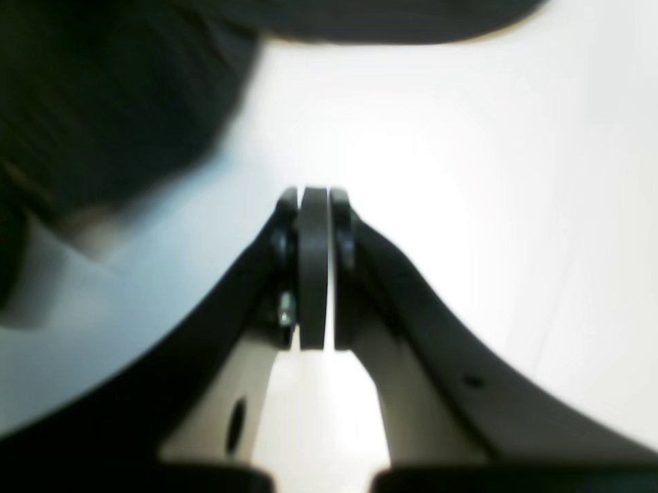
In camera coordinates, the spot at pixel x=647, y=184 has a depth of 21.7 cm.
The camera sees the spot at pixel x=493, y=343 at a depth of 19.4 cm.
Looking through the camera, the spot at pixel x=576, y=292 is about 20.2 cm away.
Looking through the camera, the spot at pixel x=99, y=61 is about 18.3 cm away.
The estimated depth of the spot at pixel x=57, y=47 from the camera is 18.1 cm.
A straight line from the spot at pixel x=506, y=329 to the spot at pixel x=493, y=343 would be 1.0 cm long.
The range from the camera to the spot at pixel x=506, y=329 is 19.6 cm.
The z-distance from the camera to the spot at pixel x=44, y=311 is 17.5 cm.
